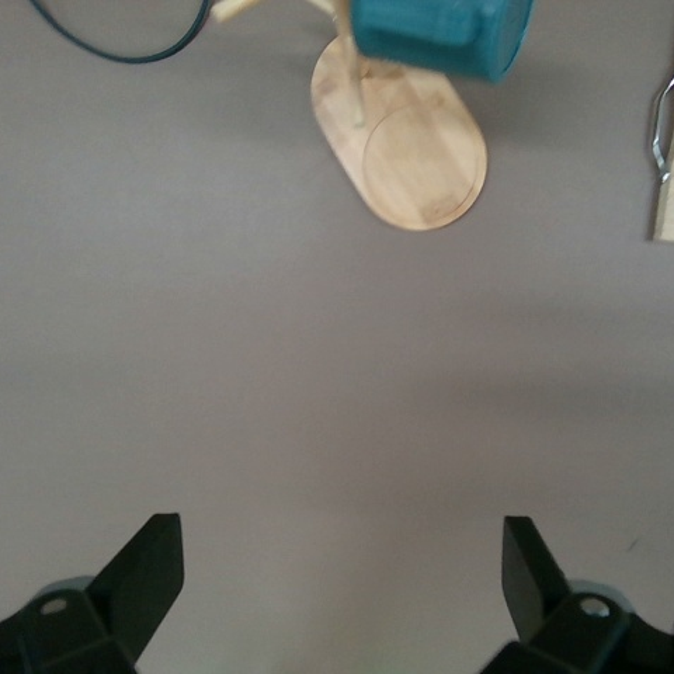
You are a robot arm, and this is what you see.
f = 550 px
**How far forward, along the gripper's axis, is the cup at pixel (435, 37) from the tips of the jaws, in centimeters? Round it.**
19

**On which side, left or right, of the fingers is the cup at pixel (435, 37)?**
right

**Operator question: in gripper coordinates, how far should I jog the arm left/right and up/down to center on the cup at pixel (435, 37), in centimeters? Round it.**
right by 5 / up by 23

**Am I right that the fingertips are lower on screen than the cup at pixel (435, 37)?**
yes

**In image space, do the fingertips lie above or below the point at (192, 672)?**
above

